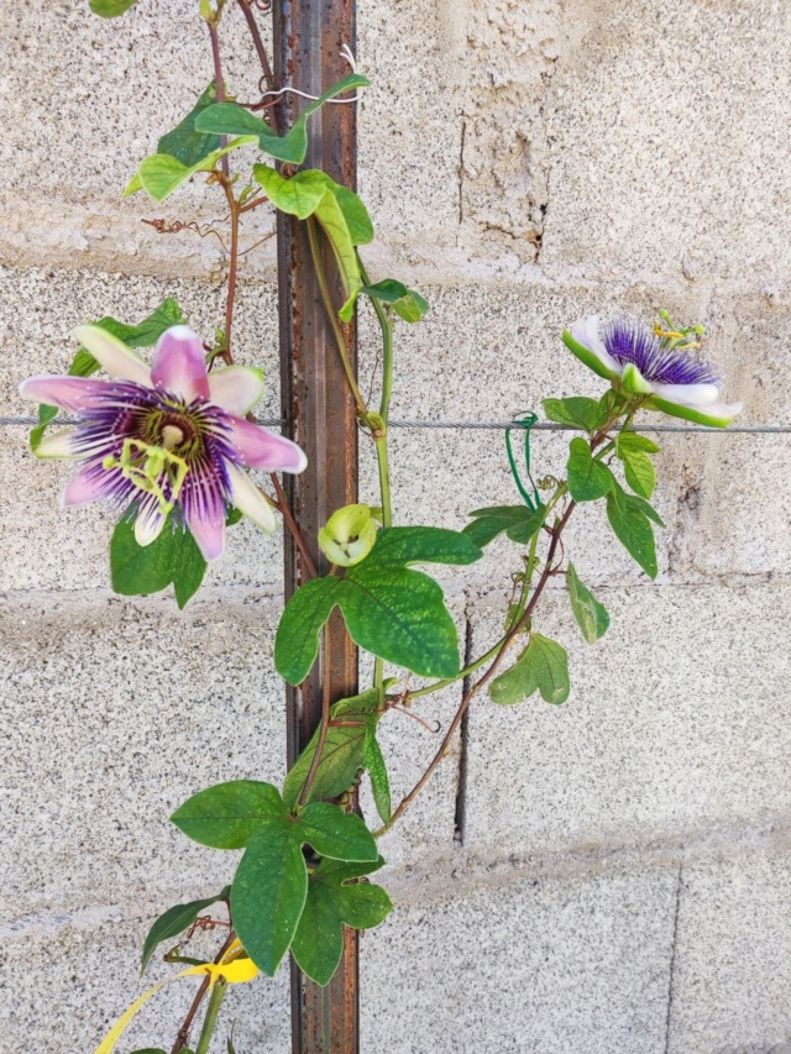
Please estimate how far the flower petal at column 697, row 415 lies from the white and purple passion flower at column 166, row 438. Roughly is fine.

roughly 17 cm

For this image, is the white and purple passion flower at column 166, row 438 less than 20 cm away from the camera?

no

I wonder if pixel column 111, row 167 is further away from the camera than the flower petal at column 697, row 415.

yes

What is the depth value of pixel column 313, row 824? Roughly is fine.

roughly 43 cm

